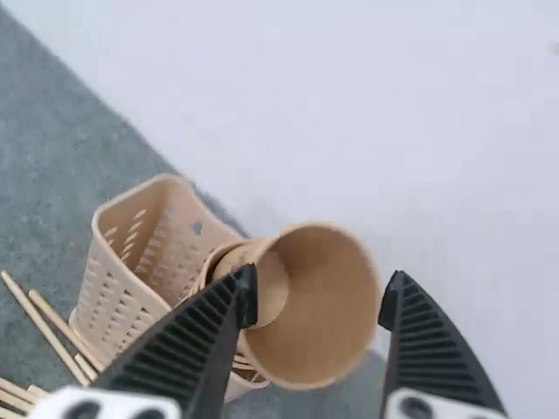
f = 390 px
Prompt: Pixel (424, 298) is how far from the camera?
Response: about 4.3 in

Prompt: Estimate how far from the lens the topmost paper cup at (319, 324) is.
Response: about 8.4 in

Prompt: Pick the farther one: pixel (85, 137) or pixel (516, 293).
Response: pixel (85, 137)

